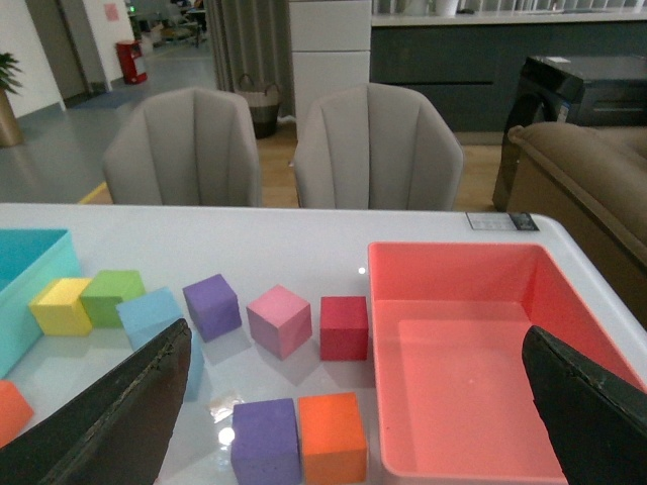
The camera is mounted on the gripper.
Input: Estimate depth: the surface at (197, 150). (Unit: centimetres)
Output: The depth is 115.9 cm.
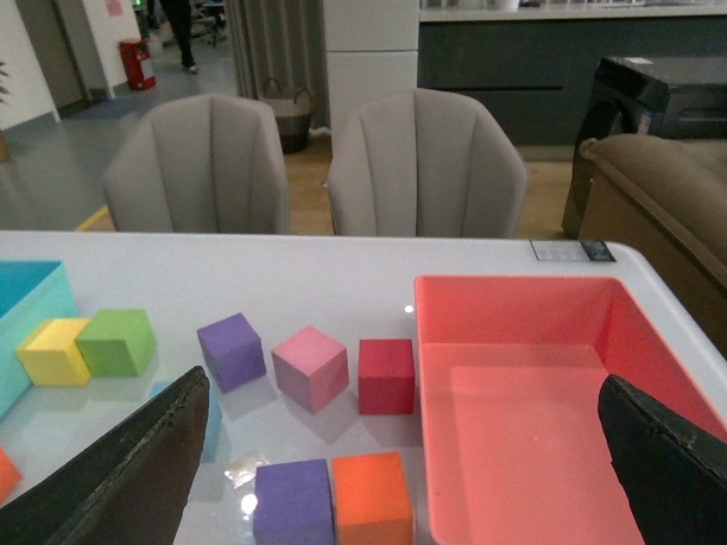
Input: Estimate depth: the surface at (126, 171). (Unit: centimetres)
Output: The depth is 113.2 cm.
